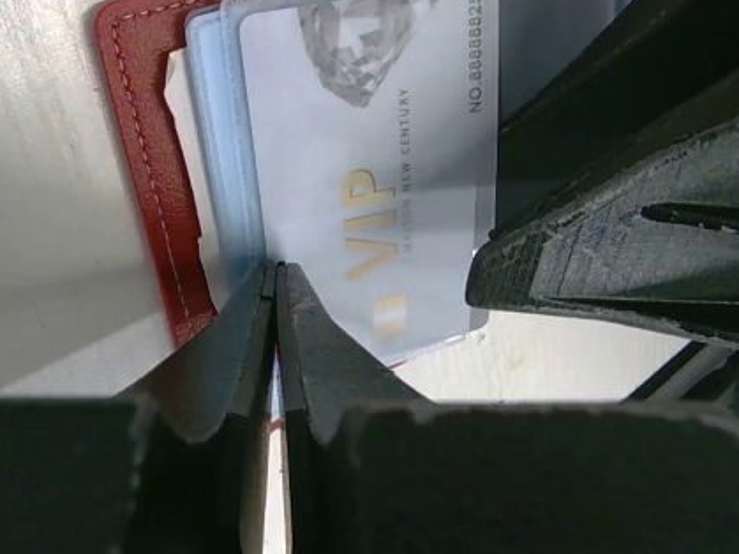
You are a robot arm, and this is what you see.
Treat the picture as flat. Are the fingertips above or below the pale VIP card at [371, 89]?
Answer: below
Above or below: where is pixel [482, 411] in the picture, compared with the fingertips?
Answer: below
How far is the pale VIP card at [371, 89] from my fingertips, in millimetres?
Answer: 45
